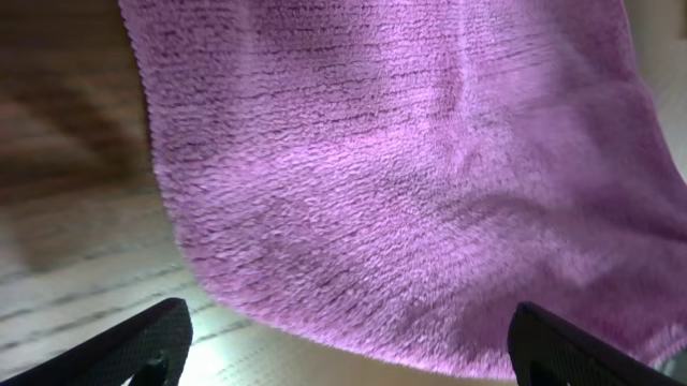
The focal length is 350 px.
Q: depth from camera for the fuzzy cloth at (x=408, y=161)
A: 182 mm
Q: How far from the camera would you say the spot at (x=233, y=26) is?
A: 126 mm
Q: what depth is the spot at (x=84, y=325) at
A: 120 mm
